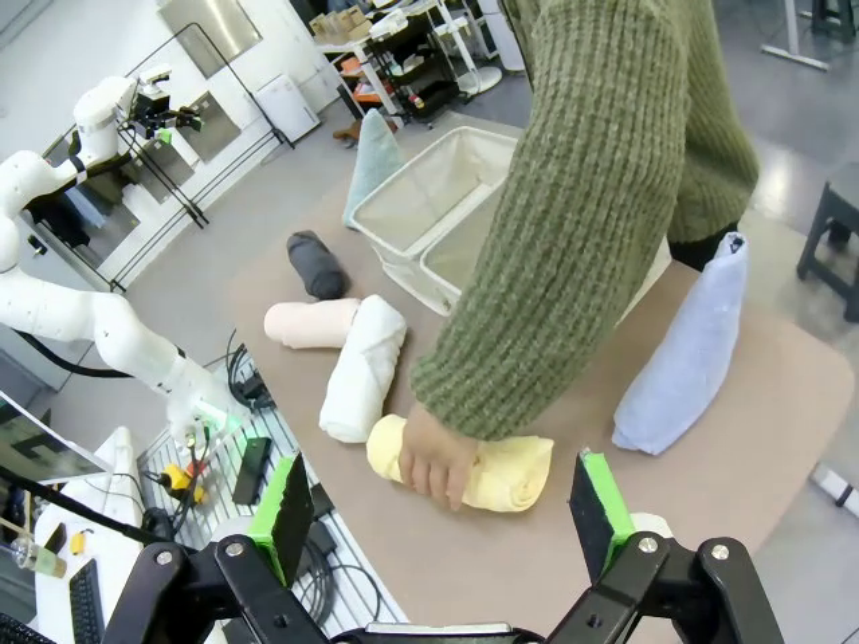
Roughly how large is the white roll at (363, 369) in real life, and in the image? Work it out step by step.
Real span ≈ 22.0 cm
Edge pixels: (342, 440), (384, 301)
Apparent span = √((384 − 342)² + (440 − 301)²) = 145 px
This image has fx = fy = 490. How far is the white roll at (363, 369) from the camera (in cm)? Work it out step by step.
Distance from the camera = focal length × real span ÷ apparent span = 490 × 22.0 ÷ 145 = 74.3 cm
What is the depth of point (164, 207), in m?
3.83
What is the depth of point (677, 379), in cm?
46.6
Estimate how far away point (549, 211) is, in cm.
32.6
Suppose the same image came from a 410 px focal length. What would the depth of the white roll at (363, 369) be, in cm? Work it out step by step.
Distance from the camera = focal length × real span ÷ apparent span = 410 × 22.0 ÷ 145 = 62.2 cm
